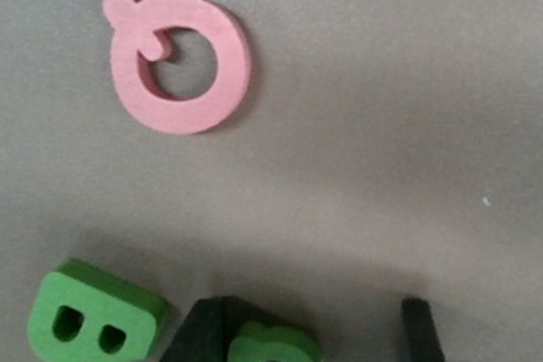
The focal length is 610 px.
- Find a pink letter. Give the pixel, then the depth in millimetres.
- (180, 63), 149 mm
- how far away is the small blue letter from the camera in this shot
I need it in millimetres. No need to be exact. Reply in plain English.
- No small blue letter in view, so I can't say.
